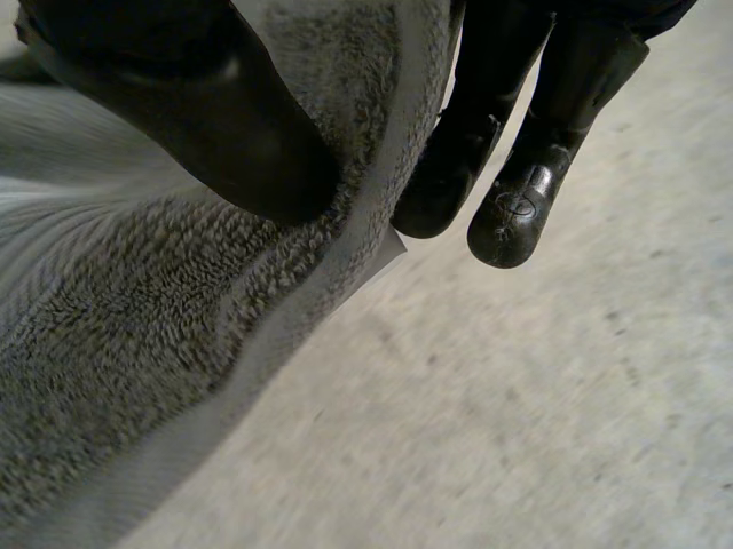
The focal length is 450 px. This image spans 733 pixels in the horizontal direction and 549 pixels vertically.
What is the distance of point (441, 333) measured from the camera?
556 millimetres

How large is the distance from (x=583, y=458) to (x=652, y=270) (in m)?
0.28

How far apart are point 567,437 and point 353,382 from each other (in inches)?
10.63

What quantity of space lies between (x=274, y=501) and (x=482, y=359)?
0.947 feet

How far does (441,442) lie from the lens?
0.52 meters

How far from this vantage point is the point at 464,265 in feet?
1.92

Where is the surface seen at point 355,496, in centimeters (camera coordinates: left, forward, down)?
(0.8, 49.3, 24.9)

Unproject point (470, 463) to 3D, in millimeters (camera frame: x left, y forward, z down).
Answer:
(-124, 519, 223)

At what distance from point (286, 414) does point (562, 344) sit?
0.35 meters

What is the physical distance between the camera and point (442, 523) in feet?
1.64

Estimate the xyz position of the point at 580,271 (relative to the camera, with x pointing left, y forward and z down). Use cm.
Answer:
(-29.4, 60.8, 0.1)

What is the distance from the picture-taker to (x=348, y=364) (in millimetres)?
529

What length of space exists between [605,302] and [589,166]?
0.667 ft

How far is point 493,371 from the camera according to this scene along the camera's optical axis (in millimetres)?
553

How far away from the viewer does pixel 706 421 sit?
575 mm

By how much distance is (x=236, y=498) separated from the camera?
477 millimetres

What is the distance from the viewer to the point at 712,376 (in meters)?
0.59

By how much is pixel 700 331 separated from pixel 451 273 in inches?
14.12
